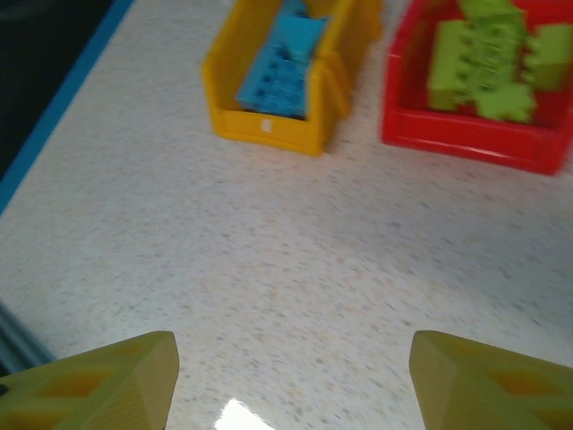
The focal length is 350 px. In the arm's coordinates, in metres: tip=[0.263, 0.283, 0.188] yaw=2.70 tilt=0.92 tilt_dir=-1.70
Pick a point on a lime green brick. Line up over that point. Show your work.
Lime green brick: at (450, 66)
Going straight down, the gripper lands at: (388, 359)
Gap right in the picture ≈ 0.075 m
Gap up in the picture ≈ 0.204 m
Picture right, in the arm's axes = (cos(yaw), sin(yaw)) = (cos(2.70), sin(2.70)) = (-0.904, 0.427)
Picture up, in the arm's axes = (-sin(yaw), cos(yaw)) = (-0.427, -0.904)
Move = gap right · picture right + gap up · picture up = 0.075 · (-0.904, 0.427) + 0.204 · (-0.427, -0.904) = (-0.155, -0.152) m
New position = tip + move = (0.263, 0.283) + (-0.155, -0.152) = (0.108, 0.131) m
Distance to move = √((-0.155)² + (-0.152)²) = 0.217 m
Lined up to begin with (within 0.02 m)? 0.217 ≥ 0.02, so no
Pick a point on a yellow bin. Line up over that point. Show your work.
Yellow bin: at (354, 26)
Going straight down, the gripper lands at: (388, 359)
Gap right in the picture ≈ 0.010 m (measured parallel to the ground, though from here the point appears left of the landing spot)
Gap up in the picture ≈ 0.257 m
Picture right, in the arm's axes = (cos(yaw), sin(yaw)) = (cos(2.70), sin(2.70)) = (-0.904, 0.427)
Picture up, in the arm's axes = (-sin(yaw), cos(yaw)) = (-0.427, -0.904)
Move = gap right · picture right + gap up · picture up = 0.010 · (-0.904, 0.427) + 0.257 · (-0.427, -0.904) = (-0.119, -0.228) m
New position = tip + move = (0.263, 0.283) + (-0.119, -0.228) = (0.144, 0.055) m
Distance to move = √((-0.119)² + (-0.228)²) = 0.257 m
Lined up to begin with (within 0.02 m)? 0.257 ≥ 0.02, so no
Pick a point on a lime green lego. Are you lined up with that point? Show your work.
Lime green lego: at (548, 63)
Going straight down, the gripper lands at: (388, 359)
Gap right in the picture ≈ 0.133 m
Gap up in the picture ≈ 0.186 m
Picture right, in the arm's axes = (cos(yaw), sin(yaw)) = (cos(2.70), sin(2.70)) = (-0.904, 0.427)
Picture up, in the arm's axes = (-sin(yaw), cos(yaw)) = (-0.427, -0.904)
Move = gap right · picture right + gap up · picture up = 0.133 · (-0.904, 0.427) + 0.186 · (-0.427, -0.904) = (-0.200, -0.111) m
New position = tip + move = (0.263, 0.283) + (-0.200, -0.111) = (0.063, 0.172) m
Distance to move = √((-0.200)² + (-0.111)²) = 0.229 m
Lined up (within 0.02 m)? 0.229 ≥ 0.02, so no
